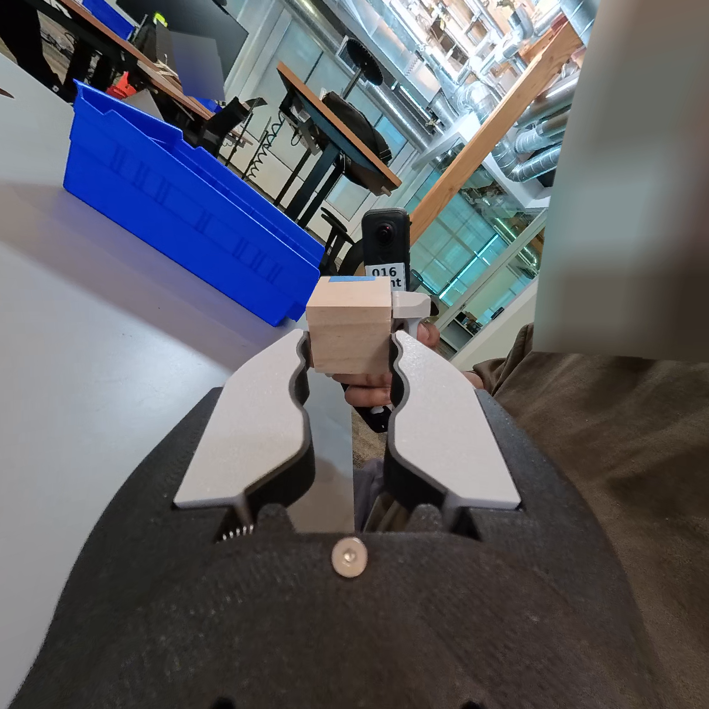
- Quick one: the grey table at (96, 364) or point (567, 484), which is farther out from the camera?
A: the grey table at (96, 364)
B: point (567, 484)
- A
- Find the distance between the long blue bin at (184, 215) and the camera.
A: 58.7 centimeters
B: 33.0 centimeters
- B
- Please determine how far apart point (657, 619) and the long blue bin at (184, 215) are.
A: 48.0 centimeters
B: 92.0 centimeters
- A
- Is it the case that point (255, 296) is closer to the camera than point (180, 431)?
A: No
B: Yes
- A
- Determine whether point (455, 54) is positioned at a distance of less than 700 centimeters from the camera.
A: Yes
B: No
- A
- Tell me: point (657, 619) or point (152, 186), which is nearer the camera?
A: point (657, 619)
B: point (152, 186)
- A
